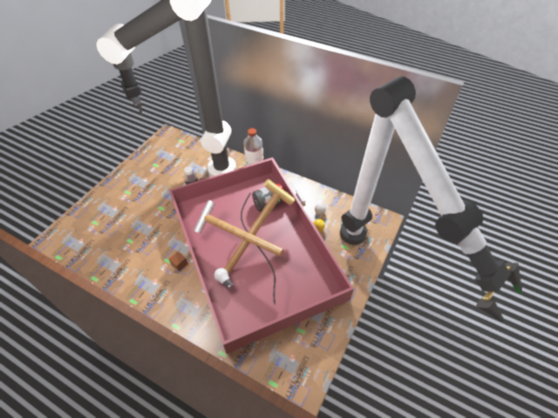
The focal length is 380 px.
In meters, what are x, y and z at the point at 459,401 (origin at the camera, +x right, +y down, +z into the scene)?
(0.821, 0.881, 1.749)

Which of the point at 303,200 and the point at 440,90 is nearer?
the point at 440,90

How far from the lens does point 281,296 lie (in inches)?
46.39

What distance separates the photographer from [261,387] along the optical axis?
2.420 ft

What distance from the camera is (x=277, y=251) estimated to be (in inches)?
45.17

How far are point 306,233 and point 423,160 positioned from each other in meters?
0.564

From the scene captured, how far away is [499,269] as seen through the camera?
0.865 metres

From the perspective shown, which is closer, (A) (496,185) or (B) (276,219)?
(B) (276,219)

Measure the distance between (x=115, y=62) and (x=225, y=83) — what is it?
0.570 meters

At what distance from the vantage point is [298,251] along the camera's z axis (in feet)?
4.198

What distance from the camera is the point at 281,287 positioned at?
47.11 inches

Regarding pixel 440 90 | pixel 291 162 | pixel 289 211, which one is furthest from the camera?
pixel 291 162

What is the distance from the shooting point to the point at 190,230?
4.390 ft

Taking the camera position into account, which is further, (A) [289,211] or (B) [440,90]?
(A) [289,211]

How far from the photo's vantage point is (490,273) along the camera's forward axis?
0.858m

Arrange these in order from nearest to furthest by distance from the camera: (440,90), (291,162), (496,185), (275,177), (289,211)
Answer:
(440,90) → (289,211) → (275,177) → (291,162) → (496,185)

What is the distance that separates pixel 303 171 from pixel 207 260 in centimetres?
75.6

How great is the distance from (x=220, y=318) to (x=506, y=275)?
0.762 m

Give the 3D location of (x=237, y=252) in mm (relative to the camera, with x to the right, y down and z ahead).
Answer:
(-131, 140, 1216)

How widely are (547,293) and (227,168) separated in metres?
1.860

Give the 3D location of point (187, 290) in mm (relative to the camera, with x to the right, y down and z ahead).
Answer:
(-285, 255, 1198)

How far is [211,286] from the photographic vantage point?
120.1 cm

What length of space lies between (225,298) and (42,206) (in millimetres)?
1930
